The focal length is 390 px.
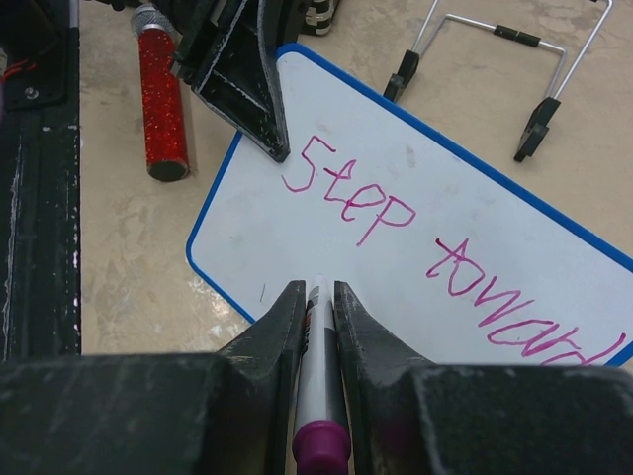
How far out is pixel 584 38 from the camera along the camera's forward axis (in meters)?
0.459

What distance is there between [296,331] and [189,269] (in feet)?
0.971

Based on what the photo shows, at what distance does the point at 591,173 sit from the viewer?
1.271ft

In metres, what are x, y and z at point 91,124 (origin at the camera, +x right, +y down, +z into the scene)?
(-0.270, -0.138, 0.446)

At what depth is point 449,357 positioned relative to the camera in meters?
0.254

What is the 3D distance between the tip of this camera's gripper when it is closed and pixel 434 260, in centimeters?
12.4

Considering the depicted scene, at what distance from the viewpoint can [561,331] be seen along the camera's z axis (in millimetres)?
223

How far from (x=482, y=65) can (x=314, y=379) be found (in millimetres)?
470

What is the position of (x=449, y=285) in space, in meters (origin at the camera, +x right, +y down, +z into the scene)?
(0.080, 0.027, 0.248)

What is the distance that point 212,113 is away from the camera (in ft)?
1.459

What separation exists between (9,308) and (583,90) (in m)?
0.632

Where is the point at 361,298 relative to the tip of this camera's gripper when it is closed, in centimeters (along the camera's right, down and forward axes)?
(2.8, 2.1, 12.9)

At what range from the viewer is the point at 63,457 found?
1.15 inches

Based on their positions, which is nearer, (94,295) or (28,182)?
(94,295)

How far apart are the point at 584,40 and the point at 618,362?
42.0 cm

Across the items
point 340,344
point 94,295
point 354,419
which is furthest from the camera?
point 94,295

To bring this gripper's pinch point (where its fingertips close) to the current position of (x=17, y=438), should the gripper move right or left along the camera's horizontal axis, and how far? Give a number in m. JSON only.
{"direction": "left", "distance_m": 0.023}

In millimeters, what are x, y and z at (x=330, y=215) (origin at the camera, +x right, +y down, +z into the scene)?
(5, -20, 280)

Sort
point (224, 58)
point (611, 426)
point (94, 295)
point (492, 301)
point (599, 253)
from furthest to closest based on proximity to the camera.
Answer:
point (94, 295)
point (224, 58)
point (492, 301)
point (599, 253)
point (611, 426)

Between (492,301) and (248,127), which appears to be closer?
(492,301)

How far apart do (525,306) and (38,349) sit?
1.307 ft

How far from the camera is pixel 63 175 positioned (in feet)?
1.371

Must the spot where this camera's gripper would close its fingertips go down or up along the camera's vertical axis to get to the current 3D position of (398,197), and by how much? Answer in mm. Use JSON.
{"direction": "up", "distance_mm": 48}

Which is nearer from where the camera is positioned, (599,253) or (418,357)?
(418,357)

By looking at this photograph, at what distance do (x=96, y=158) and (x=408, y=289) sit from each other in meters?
0.373

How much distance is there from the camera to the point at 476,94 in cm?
43.5

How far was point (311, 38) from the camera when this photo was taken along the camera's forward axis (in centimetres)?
48.1
